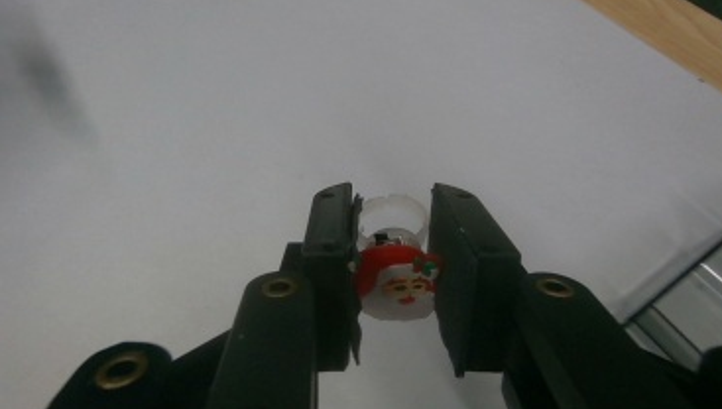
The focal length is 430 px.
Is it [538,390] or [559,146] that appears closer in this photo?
[538,390]

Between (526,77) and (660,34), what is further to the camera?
(660,34)

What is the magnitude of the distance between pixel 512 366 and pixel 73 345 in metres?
0.191

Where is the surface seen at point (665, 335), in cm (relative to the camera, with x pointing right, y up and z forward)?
(13.1, -5.6, 18.7)

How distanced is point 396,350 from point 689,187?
0.593 feet

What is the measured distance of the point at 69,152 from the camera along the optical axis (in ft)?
0.764

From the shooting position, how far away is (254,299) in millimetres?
66

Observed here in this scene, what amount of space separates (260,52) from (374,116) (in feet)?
0.298

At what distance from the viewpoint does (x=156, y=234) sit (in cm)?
21.0

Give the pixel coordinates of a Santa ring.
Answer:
[400,284]

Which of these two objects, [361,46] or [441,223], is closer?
[441,223]

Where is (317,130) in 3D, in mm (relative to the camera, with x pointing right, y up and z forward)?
(-25, 42, 244)

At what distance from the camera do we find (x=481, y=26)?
29.1 centimetres

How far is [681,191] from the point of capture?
0.230m

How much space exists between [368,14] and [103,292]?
23.5cm

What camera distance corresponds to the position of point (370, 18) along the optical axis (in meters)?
0.293

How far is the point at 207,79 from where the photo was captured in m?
0.262

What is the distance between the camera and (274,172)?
0.230 m
